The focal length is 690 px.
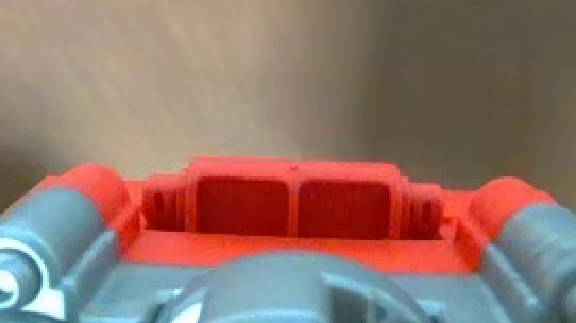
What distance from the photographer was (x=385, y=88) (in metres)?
0.244

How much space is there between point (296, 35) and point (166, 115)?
0.053m

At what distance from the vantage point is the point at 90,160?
242 millimetres

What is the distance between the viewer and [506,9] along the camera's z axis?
0.808 ft

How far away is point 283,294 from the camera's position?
0.062 m

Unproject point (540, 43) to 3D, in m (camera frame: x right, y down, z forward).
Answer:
(0.088, -0.040, 0.245)

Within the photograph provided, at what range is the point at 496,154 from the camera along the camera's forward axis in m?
0.242

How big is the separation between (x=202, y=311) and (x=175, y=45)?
0.194 metres

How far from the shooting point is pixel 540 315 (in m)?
0.062

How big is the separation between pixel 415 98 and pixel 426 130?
12 millimetres

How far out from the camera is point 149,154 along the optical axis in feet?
0.797

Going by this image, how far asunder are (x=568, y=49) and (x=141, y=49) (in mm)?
149

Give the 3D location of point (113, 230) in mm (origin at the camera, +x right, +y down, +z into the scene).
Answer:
(-19, 8, 74)

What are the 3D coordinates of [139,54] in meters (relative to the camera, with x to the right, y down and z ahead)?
(-0.052, -0.037, 0.246)

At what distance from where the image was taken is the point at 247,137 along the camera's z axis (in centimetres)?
24.3

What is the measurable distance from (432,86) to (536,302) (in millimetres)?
187

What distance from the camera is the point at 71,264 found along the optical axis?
0.065m
